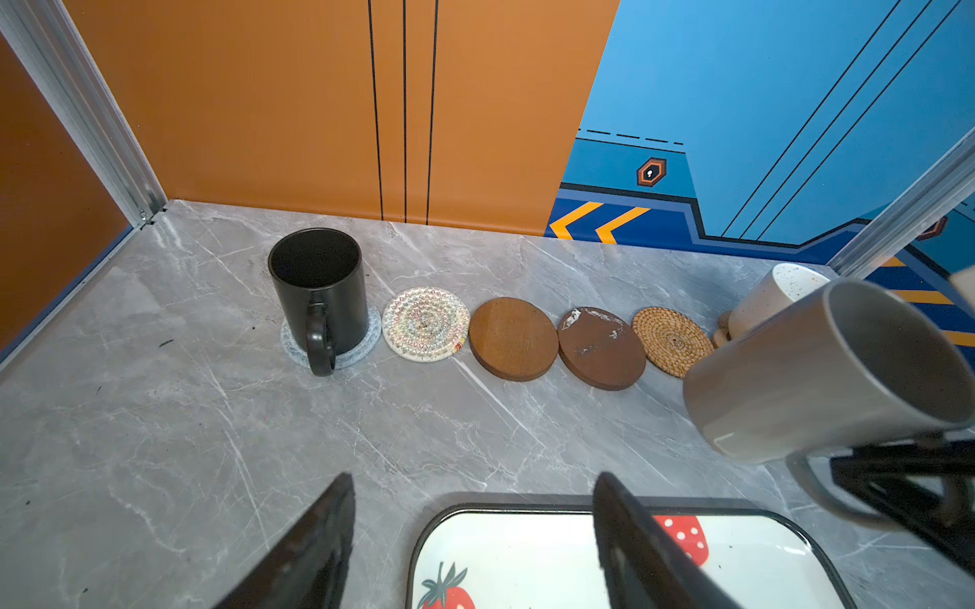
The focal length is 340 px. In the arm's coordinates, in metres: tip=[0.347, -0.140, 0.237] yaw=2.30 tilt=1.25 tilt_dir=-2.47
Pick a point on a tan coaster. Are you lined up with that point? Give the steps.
Tan coaster: at (671, 340)
Spot straight below the gripper: (421, 597)
Error right in the image: about 0.299 m
Error up in the image: about 0.244 m
Image right, in the arm's axes = (cos(yaw), sin(yaw)) = (cos(2.30), sin(2.30)) = (-0.666, 0.746)
Image up, in the arm's axes = (-sin(yaw), cos(yaw)) = (-0.746, -0.666)
Move = error right * image right + error up * image up = 0.299 * (-0.666, 0.746) + 0.244 * (-0.746, -0.666) = (-0.381, 0.061) m
New position = tip + move = (0.347, -0.140) + (-0.381, 0.061) = (-0.034, -0.079) m
Length of the move = sqrt((-0.381)^2 + 0.061^2) = 0.386 m
Lined up (within 0.02 m)? 0.386 >= 0.02, so no
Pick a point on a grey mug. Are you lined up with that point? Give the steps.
Grey mug: at (813, 369)
Spot straight below the gripper: (421, 597)
Error right in the image: about 0.186 m
Error up in the image: about 0.070 m
Image right, in the arm's axes = (cos(yaw), sin(yaw)) = (cos(2.30), sin(2.30)) = (-0.666, 0.746)
Image up, in the arm's axes = (-sin(yaw), cos(yaw)) = (-0.746, -0.666)
Move = error right * image right + error up * image up = 0.186 * (-0.666, 0.746) + 0.070 * (-0.746, -0.666) = (-0.176, 0.092) m
New position = tip + move = (0.347, -0.140) + (-0.176, 0.092) = (0.171, -0.048) m
Length of the move = sqrt((-0.176)^2 + 0.092^2) = 0.199 m
Lined up (within 0.02 m)? 0.199 >= 0.02, so no
